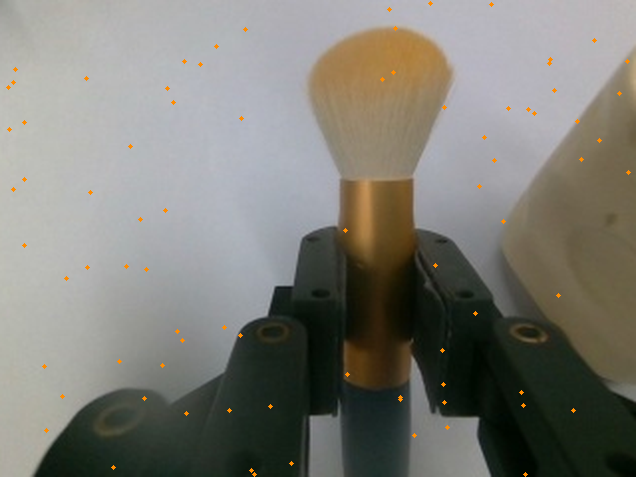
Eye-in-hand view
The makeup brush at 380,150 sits 2.8in from the camera.
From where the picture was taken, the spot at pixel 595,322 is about 5.5in away.
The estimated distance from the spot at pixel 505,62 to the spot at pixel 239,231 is 6.6in.
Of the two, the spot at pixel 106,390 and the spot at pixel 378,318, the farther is the spot at pixel 106,390.
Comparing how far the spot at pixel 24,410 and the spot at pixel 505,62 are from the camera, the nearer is the spot at pixel 24,410.
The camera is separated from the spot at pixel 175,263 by 8.1in.
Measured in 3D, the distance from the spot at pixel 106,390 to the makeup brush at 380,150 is 6.9in.
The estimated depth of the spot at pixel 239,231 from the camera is 8.2in.
